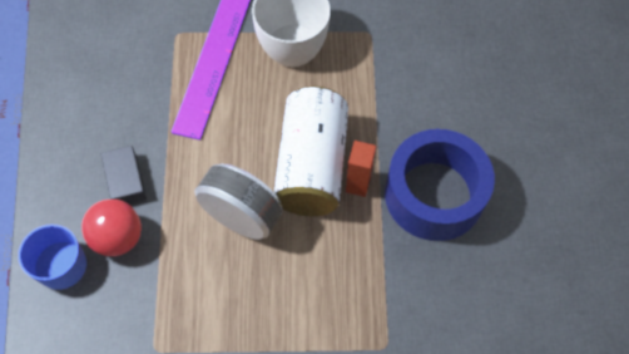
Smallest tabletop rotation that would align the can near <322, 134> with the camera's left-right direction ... 84°
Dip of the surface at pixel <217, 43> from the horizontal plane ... 0°
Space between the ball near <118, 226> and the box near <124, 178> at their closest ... 0.3 inches
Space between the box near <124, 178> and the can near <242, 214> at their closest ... 2.4 inches
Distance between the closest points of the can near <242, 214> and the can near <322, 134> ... 0.2 inches
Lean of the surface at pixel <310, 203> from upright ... 0°
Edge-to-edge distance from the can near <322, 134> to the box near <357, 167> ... 0.2 inches
